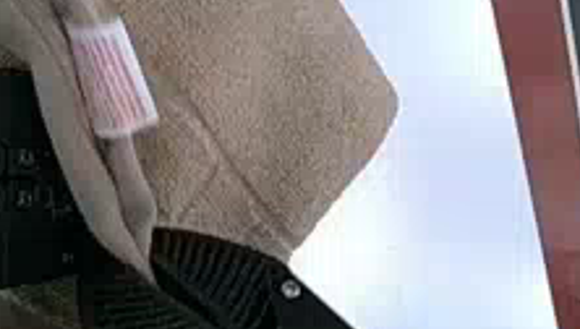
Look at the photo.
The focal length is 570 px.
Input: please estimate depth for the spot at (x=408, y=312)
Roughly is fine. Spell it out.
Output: forty centimetres
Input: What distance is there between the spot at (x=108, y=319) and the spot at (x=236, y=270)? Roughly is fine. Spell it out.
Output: four centimetres
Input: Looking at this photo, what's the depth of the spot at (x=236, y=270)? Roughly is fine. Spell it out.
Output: sixteen centimetres
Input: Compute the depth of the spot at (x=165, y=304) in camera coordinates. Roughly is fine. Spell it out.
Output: fifteen centimetres
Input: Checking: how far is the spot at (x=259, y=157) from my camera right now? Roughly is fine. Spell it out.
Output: twenty-two centimetres
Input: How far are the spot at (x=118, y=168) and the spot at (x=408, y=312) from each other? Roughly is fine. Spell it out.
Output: twenty-nine centimetres
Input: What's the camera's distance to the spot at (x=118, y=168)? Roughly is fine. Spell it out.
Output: fifteen centimetres
